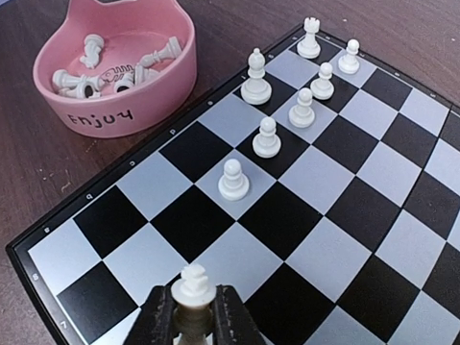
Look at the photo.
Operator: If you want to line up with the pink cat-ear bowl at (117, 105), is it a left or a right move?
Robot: Left.
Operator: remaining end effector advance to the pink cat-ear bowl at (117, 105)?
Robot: 12.4 centimeters.
